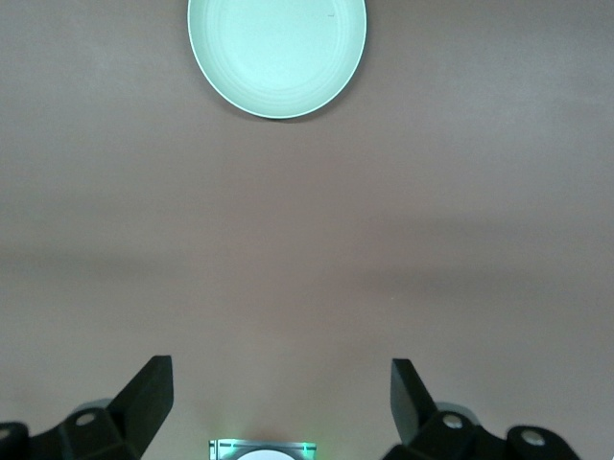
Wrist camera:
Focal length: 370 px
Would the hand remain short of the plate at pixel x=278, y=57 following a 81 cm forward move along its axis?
No.

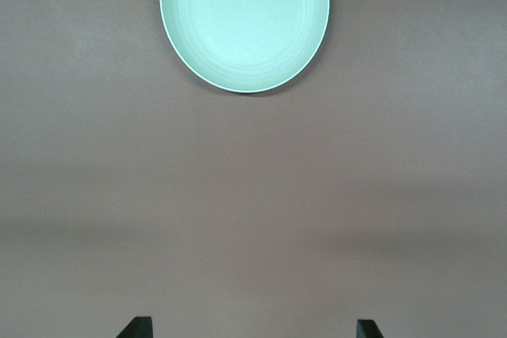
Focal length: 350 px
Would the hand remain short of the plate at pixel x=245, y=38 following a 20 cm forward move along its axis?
Yes.

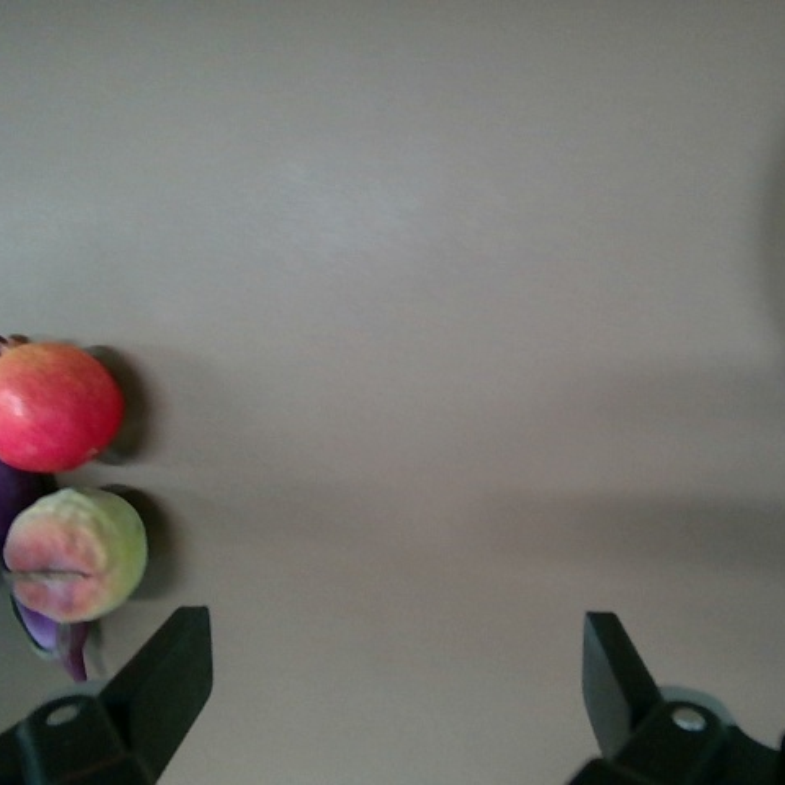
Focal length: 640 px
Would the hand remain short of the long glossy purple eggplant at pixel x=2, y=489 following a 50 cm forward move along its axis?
No.

